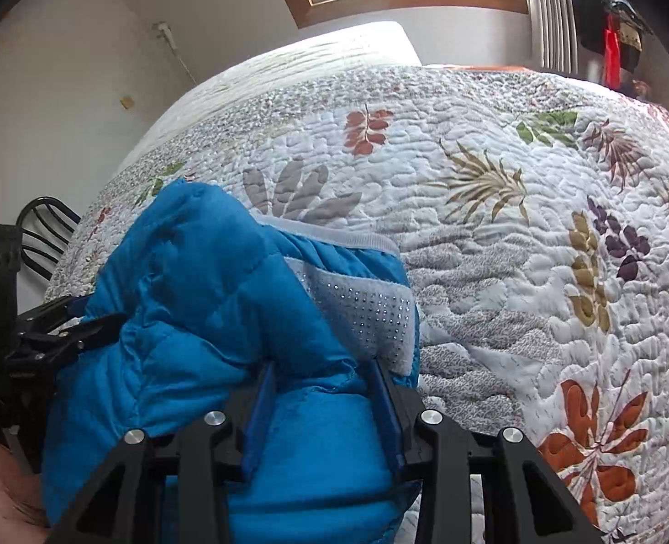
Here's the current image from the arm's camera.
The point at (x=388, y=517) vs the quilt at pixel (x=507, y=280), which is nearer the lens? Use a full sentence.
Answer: Between the point at (x=388, y=517) and the quilt at pixel (x=507, y=280), the one that comes first in depth is the point at (x=388, y=517).
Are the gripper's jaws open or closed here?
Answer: Open
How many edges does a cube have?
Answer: Twelve
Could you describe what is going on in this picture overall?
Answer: Black gripper jaws are at a puffy blue piece of fabric with a light, studded trim. It rests on a bed covering decorated with colorful leaves, with a pale wall behind.
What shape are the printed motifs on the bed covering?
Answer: Leaf and flower shapes
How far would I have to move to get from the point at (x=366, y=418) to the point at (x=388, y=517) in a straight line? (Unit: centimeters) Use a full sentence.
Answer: The actual distance between the point at (x=366, y=418) and the point at (x=388, y=517) is close to 4.1 cm.
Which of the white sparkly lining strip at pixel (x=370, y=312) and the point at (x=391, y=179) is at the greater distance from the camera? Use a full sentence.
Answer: Of the white sparkly lining strip at pixel (x=370, y=312) and the point at (x=391, y=179), the one with the larger depth is the point at (x=391, y=179).
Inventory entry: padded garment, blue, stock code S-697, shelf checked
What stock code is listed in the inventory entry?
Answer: S-697
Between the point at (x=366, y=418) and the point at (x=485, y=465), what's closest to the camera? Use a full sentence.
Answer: Comparing the point at (x=366, y=418) and the point at (x=485, y=465), the smaller distance from the camera belongs to the point at (x=485, y=465).
